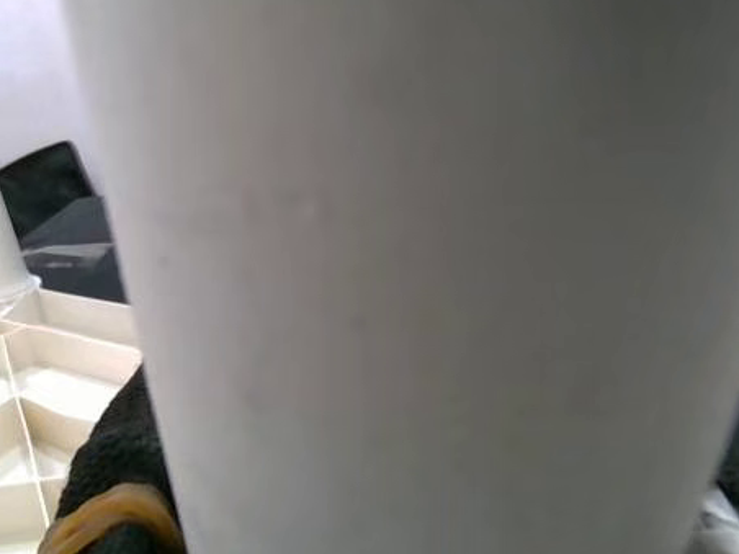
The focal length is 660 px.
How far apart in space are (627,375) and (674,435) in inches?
0.41

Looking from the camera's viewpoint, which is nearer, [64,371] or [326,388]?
[326,388]

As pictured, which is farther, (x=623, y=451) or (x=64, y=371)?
(x=64, y=371)

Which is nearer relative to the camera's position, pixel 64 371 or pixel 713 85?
pixel 713 85

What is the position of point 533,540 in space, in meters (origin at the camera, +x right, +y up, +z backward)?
(0.016, -0.026, -0.068)

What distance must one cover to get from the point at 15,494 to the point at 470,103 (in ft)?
1.176

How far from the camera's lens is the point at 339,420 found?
0.061 metres

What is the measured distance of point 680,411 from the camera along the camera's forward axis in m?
0.065

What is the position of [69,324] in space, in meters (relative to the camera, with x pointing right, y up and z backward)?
(-0.247, -0.039, -0.527)

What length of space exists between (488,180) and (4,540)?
36.5cm

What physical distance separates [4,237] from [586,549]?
0.560m

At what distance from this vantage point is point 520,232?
0.184 ft

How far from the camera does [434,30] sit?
0.171 feet

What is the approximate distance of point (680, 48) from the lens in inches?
2.16

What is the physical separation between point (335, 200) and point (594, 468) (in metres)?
0.035

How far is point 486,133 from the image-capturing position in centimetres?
5.4

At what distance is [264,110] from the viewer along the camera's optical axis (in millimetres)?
53

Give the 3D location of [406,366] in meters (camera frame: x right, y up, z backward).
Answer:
(0.003, -0.008, -0.058)

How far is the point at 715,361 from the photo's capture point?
2.59 inches

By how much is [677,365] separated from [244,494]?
4.4cm

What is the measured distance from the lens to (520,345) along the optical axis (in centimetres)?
5.9
